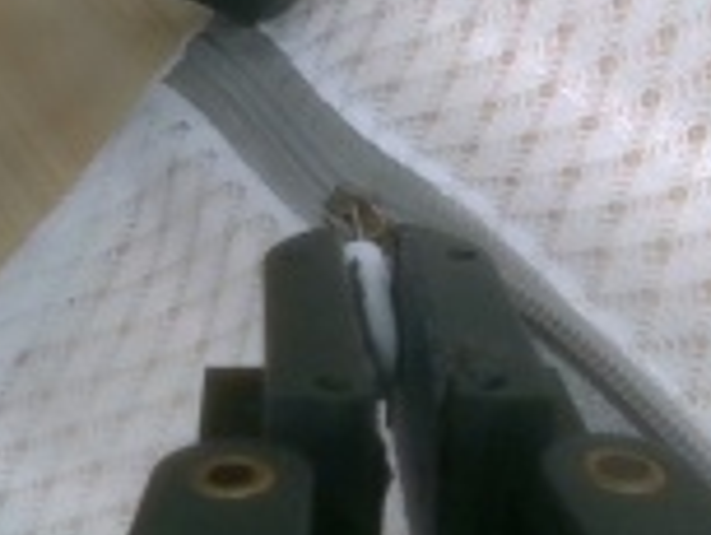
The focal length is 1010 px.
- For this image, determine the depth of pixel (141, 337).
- about 14.3 centimetres
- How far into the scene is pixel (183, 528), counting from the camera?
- about 6.3 centimetres
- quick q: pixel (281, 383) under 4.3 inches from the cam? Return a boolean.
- true
